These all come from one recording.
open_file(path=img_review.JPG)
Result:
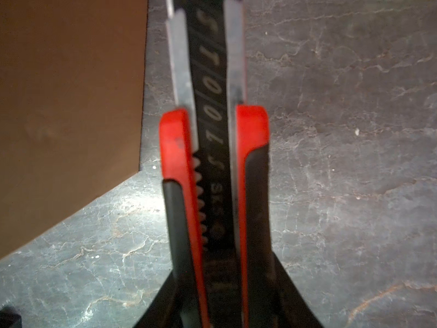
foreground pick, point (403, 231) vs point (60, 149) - Point (60, 149)
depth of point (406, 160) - 17.7 cm
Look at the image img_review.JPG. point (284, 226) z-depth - 20.0 cm
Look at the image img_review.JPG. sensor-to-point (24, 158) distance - 8.1 cm
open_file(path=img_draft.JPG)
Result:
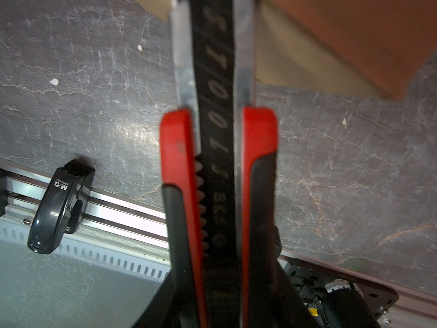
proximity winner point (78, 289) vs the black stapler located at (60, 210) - The black stapler located at (60, 210)
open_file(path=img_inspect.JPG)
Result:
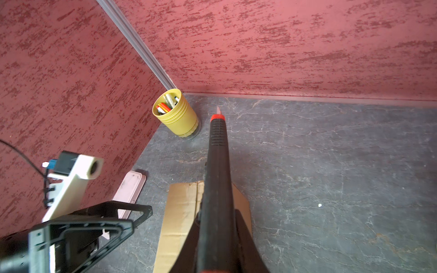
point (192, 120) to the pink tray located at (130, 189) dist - 31.9 cm
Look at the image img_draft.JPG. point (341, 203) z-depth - 24.8 cm
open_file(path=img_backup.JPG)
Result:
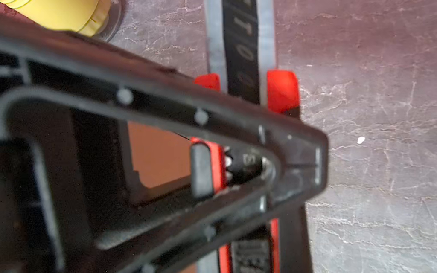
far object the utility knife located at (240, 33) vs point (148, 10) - Point (148, 10)
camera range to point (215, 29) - 7.9 cm
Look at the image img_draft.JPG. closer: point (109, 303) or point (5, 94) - Point (5, 94)
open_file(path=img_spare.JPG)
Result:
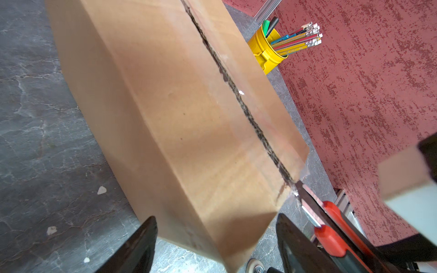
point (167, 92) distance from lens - 8.8 cm
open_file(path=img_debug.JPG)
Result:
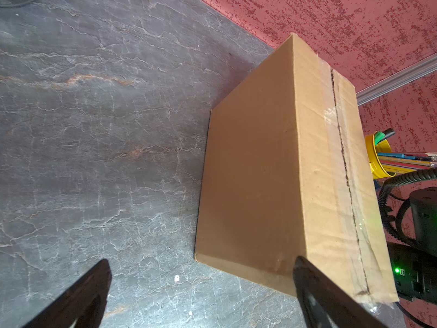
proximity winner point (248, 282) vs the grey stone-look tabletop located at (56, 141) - The grey stone-look tabletop located at (56, 141)
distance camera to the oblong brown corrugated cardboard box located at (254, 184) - 18.6 cm
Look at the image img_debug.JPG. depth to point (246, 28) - 49.0 cm
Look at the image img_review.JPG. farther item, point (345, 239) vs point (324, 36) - Point (345, 239)
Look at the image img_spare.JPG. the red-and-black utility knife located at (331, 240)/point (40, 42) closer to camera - The red-and-black utility knife located at (331, 240)
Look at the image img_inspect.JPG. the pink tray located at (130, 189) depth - 55.4 cm
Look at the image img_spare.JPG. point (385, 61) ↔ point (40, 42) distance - 74.1 cm
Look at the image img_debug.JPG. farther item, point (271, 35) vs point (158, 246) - Point (271, 35)
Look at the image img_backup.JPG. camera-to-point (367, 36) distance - 28.8 cm
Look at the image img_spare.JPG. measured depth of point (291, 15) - 59.8 cm
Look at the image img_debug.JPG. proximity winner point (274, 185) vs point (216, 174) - Point (274, 185)
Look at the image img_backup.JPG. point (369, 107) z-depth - 26.8 cm
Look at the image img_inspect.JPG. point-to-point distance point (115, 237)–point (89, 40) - 63.7 cm
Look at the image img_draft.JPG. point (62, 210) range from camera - 21.4 cm
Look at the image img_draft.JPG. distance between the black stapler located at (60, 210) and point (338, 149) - 33.0 cm
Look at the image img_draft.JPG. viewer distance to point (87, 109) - 21.1 cm
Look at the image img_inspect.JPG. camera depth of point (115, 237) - 17.5 cm
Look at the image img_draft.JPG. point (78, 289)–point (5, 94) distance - 29.3 cm
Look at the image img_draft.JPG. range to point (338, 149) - 22.0 cm
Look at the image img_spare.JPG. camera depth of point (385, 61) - 43.0 cm
